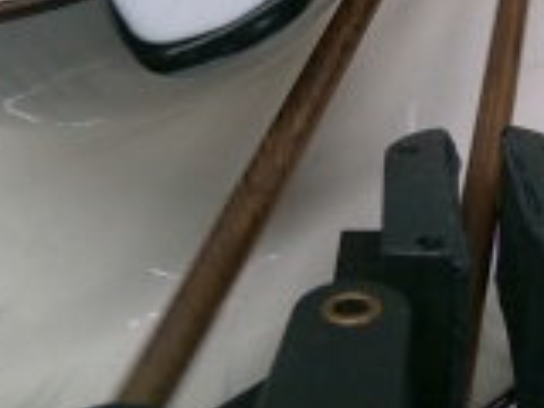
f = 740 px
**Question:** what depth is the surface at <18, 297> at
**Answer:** approximately 0.152 m

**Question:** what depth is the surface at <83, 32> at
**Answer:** approximately 0.096 m

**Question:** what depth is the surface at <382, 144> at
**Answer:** approximately 0.148 m

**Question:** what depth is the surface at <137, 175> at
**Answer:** approximately 0.159 m

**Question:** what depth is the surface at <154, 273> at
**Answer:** approximately 0.149 m

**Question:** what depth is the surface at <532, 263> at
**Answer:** approximately 0.078 m

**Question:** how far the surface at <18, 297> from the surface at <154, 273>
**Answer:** approximately 0.026 m

